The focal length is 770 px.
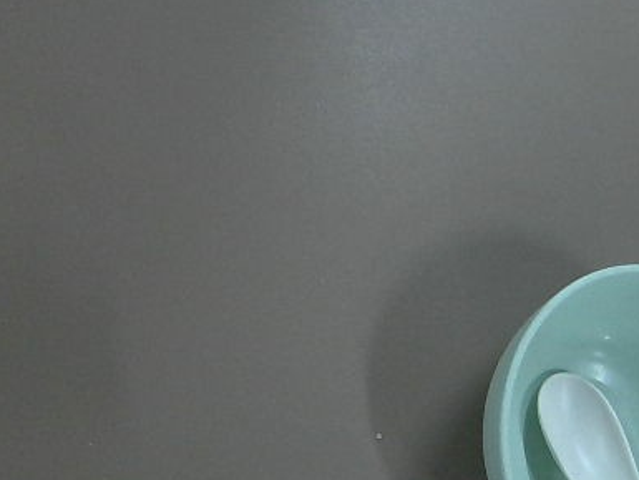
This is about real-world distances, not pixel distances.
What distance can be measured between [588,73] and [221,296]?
0.212 meters

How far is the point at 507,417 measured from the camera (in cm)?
26.0

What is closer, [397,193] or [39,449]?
[39,449]

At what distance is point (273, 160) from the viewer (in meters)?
0.321

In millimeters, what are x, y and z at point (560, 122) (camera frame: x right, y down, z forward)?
(115, -57, 362)

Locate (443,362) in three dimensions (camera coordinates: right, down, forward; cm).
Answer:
(5.2, 5.1, 31.8)

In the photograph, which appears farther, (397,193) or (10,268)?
(397,193)

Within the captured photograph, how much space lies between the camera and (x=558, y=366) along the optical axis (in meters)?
0.321

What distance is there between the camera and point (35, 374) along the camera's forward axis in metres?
0.280

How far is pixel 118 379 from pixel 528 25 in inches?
9.78

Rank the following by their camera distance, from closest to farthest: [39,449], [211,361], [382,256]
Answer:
1. [39,449]
2. [211,361]
3. [382,256]

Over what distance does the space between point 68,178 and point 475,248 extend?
0.168m

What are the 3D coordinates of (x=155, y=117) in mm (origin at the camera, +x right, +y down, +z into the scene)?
(-65, -49, 314)

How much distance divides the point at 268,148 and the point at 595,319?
0.151 m

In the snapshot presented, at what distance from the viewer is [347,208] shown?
0.324m

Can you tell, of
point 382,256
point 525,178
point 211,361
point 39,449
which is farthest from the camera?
point 525,178

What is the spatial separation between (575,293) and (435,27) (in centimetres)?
14.8

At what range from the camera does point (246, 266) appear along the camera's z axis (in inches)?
12.11

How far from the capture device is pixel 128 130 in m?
0.310

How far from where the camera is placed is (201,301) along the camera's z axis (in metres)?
0.300

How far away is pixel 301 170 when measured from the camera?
1.061 feet

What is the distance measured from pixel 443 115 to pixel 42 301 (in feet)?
0.605

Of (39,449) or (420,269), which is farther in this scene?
(420,269)
